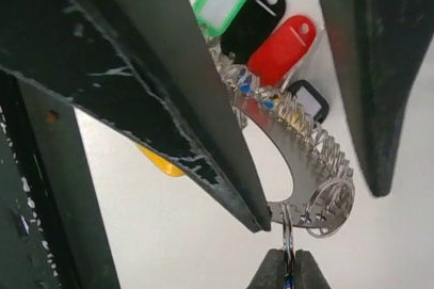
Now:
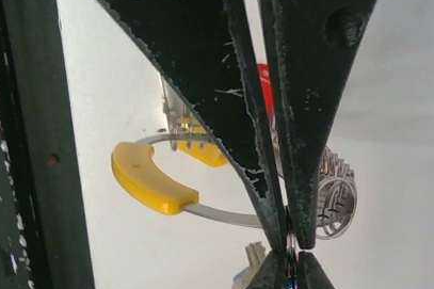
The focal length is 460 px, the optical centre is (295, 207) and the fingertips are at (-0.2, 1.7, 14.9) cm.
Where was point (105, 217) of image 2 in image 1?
[110, 176]
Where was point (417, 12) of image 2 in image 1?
out of view
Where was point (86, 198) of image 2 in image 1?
[90, 156]
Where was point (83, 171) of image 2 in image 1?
[83, 128]
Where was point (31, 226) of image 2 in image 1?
[38, 186]
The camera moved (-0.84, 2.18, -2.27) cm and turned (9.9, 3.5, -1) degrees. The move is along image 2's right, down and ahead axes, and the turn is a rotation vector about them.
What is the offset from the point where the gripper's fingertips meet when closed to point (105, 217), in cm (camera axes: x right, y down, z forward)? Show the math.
In image 1: (110, 176)
Lens distortion: small
Corrected for the turn = (110, 176) rotated by (-9.9, -3.5, 1) degrees = (76, 252)
Disparity in y = 252 - 217 = 35 px
Pixels from centre = 252 - 207 = 45 px
Depth = (focal length * move down - pixels from centre * move ahead) / disparity = (460 * 2.18 - 45 * (-2.27)) / 35 = (1002.8 - (-102.15)) / 35 = 1104.95 / 35 = 31.6 cm
Right of the camera = (x - centre x) * depth / focal length = (105 - 295) * 31.6 / 460 = -13.1 cm
Down from the camera = (y - centre y) * depth / focal length = (217 - 207) * 31.6 / 460 = 0.7 cm
From the fingertips = (right, down, depth) - fingertips = (-13.1, 0.7, 31.6) - (-0.2, 1.7, 14.9) = (-12.9, -1.0, 16.7) cm
If I closed now, would that point be between the fingertips? no
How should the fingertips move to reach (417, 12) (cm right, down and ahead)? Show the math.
In image 1: out of view, so can't triangulate
Depth ≈ 31.0 cm
Right of the camera = (x - centre x) * depth / focal length = (417 - 295) * 31.0 / 460 = 8.2 cm
Down from the camera = (y - centre y) * depth / focal length = (12 - 207) * 31.0 / 460 = -13.1 cm
From the fingertips = (right, down, depth) - fingertips = (8.2, -13.1, 31.0) - (-0.2, 1.7, 14.9) = (8.4, -14.8, 16.1) cm
If I closed now, would that point be between the fingertips? no
